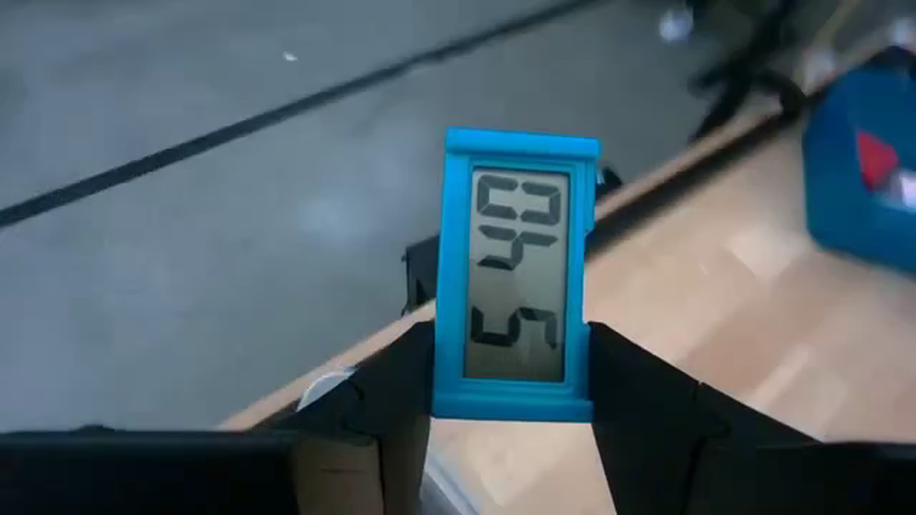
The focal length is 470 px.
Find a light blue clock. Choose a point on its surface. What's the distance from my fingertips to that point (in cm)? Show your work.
Where the fingertips would meet: at (505, 343), depth ~ 11.0 cm
Light blue clock: at (520, 176), depth ~ 10.2 cm
Ahead = object depth - fingertip depth = 10.2 - 11.0 = -0.8 cm
Right of the fingertips ~ 0.3 cm
Down from the fingertips ~ -3.8 cm
Distance = sqrt(ahead**2 + right**2 + down**2) = sqrt((-0.8)**2 + 0.3**2 + (-3.8)**2) = 3.9 cm
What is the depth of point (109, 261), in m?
1.231
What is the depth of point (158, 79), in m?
1.607
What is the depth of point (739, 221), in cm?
40.6
